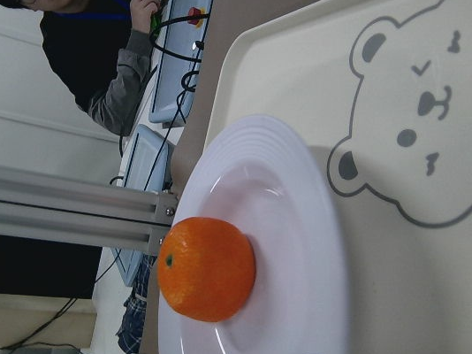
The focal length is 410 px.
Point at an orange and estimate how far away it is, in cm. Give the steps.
Location: (205, 257)
Endpoints: (206, 217), (206, 320)
Size in pixels = 320 − 217 = 103 px
True size ≈ 6.7 cm
Depth = focal length × true size / size in pixels = 410 × 6.7 / 103 = 26.7 cm
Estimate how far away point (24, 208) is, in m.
0.38
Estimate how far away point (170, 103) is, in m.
0.78
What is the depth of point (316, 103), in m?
0.27
